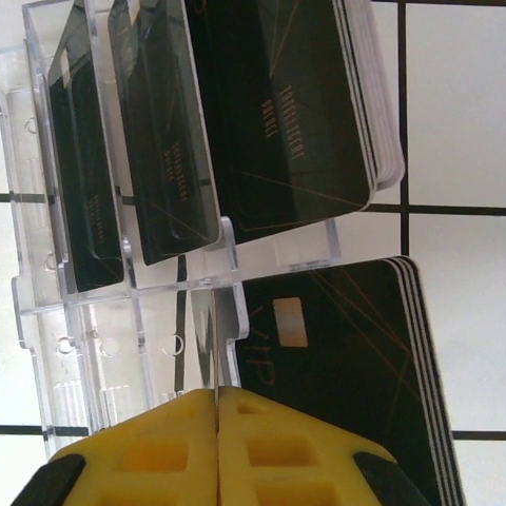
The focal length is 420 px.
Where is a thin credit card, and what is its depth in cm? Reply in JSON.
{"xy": [84, 178], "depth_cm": 12.7}
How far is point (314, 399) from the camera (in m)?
0.090
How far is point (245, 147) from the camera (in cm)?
9.3
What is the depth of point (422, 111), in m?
0.192
